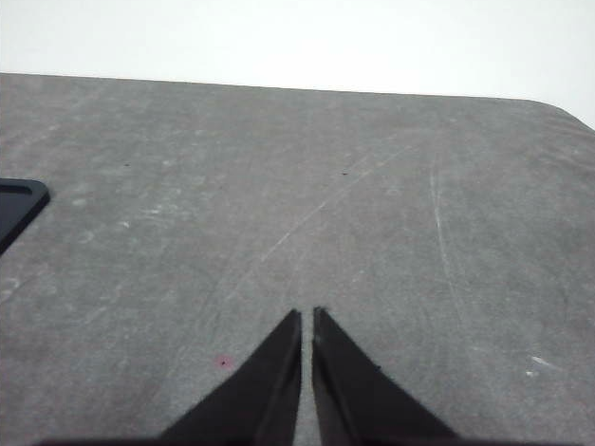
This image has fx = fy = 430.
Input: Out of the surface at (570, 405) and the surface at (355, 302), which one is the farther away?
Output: The surface at (355, 302).
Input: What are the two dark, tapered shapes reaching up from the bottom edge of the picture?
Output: The gripper's fingers
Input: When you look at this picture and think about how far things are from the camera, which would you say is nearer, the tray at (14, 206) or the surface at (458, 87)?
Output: The tray at (14, 206).
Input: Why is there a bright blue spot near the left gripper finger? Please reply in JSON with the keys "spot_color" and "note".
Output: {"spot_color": "pinkish red", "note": "The spot is not blue, and the photo doesn't show why it is there."}
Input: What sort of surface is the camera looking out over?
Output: A grey, scuffed tabletop
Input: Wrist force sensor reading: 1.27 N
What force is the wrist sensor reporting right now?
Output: 1.27 N
